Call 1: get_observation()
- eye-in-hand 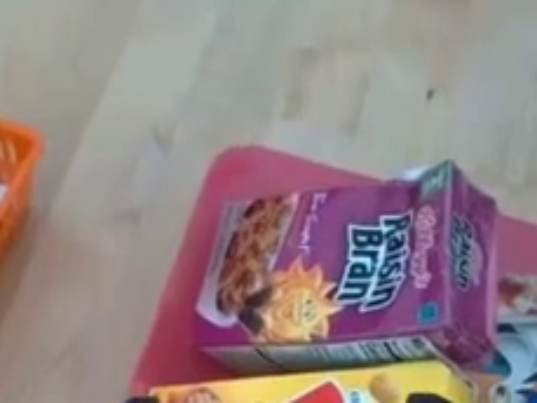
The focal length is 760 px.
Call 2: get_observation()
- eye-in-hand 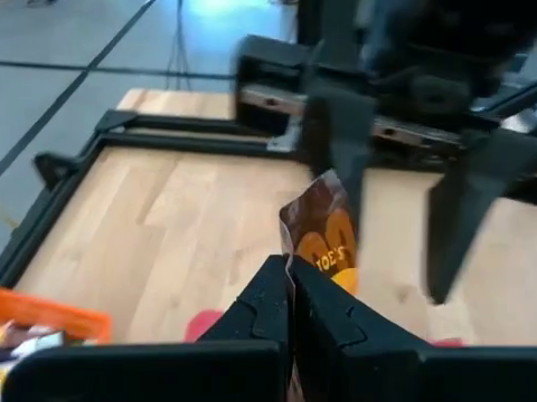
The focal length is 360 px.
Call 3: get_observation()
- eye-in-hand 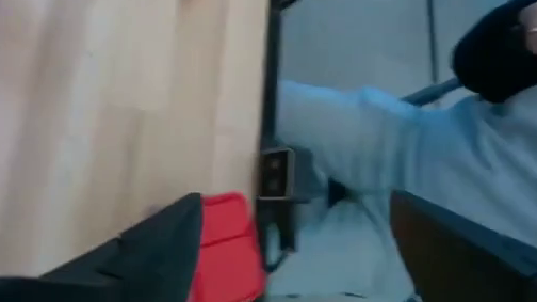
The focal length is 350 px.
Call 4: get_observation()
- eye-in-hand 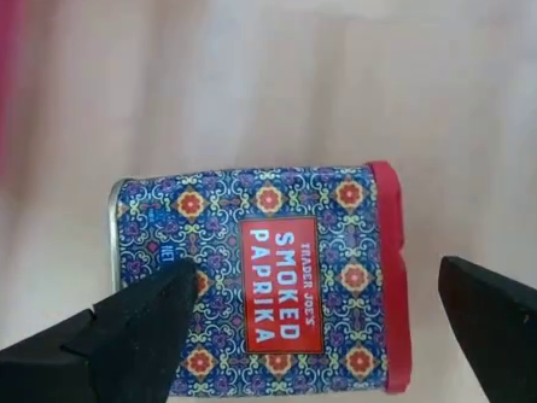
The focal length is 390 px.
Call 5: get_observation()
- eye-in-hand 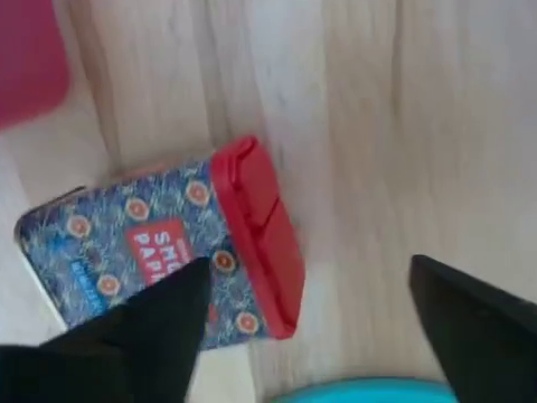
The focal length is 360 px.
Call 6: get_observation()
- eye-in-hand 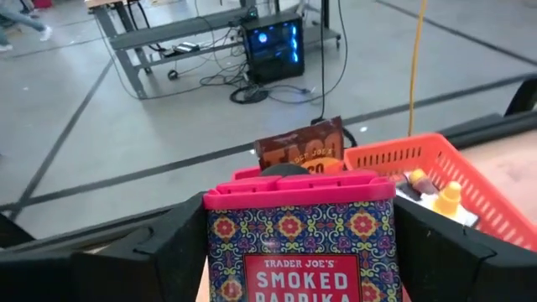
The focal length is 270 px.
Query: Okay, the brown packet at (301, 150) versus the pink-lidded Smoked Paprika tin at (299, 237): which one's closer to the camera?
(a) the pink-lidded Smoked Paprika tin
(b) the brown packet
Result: a
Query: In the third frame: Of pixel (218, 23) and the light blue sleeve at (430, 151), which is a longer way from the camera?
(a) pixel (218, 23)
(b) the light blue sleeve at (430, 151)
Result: b
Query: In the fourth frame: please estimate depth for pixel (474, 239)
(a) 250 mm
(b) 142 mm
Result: b
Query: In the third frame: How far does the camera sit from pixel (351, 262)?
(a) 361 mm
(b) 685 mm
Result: b
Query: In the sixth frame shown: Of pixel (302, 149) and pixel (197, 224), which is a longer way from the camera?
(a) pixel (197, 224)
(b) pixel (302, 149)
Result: b
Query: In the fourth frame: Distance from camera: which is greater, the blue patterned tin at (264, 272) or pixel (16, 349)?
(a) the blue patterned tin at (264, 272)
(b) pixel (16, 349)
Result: a
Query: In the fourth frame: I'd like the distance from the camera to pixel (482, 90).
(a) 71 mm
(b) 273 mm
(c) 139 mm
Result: c
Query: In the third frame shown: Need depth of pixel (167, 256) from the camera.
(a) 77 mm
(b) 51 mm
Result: a
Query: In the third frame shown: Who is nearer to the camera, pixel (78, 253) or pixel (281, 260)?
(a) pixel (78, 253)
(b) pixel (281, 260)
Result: a
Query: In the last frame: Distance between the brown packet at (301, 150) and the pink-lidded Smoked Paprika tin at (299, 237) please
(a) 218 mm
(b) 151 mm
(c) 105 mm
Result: b
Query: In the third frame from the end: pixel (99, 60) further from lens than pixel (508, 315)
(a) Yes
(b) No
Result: a
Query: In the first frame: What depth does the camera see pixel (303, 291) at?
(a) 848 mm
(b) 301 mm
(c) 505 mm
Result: b
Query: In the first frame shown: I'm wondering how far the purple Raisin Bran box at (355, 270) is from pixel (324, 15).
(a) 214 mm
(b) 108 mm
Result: a
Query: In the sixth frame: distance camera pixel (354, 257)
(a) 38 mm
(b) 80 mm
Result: b
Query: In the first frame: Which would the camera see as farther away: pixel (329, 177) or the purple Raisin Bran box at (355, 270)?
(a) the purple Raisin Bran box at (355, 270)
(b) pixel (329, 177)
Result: b
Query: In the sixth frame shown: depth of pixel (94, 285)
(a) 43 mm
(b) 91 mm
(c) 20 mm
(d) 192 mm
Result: a
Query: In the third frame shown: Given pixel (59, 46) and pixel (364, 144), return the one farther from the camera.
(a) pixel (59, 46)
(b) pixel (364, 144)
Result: b
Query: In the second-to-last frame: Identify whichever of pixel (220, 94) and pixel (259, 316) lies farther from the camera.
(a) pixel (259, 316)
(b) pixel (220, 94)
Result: b
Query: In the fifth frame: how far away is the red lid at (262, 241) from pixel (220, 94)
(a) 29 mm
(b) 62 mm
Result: b
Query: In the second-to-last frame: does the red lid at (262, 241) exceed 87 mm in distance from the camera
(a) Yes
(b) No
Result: a
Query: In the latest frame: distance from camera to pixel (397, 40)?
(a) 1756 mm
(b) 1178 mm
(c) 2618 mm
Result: c
